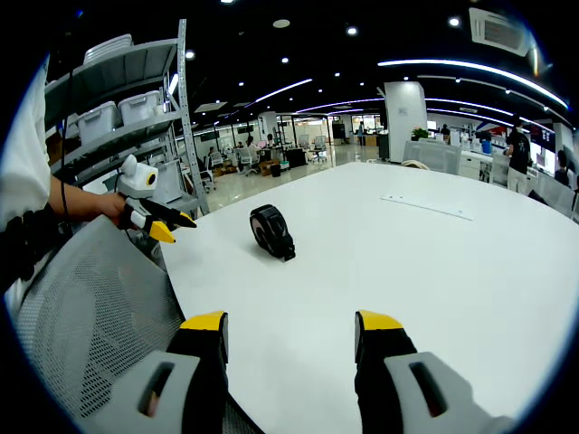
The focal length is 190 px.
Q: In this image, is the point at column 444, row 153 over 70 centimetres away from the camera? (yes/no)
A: yes
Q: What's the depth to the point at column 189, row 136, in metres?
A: roughly 0.869 metres
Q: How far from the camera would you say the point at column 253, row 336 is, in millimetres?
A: roughly 201 millimetres
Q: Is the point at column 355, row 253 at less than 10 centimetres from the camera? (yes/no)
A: no
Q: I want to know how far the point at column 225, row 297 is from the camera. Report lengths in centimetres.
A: roughly 26.9 centimetres
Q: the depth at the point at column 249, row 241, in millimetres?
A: roughly 420 millimetres
